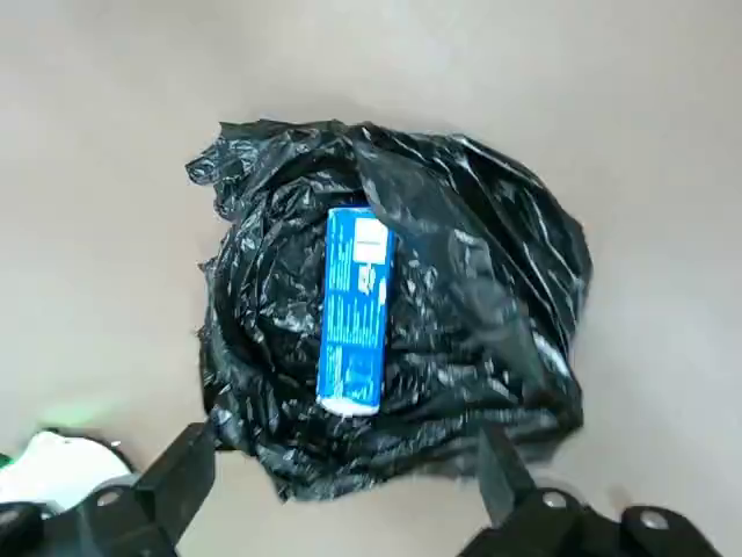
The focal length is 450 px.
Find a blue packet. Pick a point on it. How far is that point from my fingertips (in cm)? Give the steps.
Where the fingertips would meet: at (349, 431), depth ≈ 15.6 cm
Blue packet: at (354, 308), depth ≈ 38.1 cm
Forward = object depth − fingertip depth = 38.1 − 15.6 = 22.5 cm
Right of the fingertips ≈ -0.8 cm
Down from the fingertips ≈ -3.1 cm
Distance = √(forward² + right² + down²) = √(22.5² + (-0.8)² + (-3.1)²) = 22.7 cm
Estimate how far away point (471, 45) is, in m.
0.367
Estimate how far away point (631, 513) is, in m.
0.092
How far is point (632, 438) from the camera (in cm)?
41.9
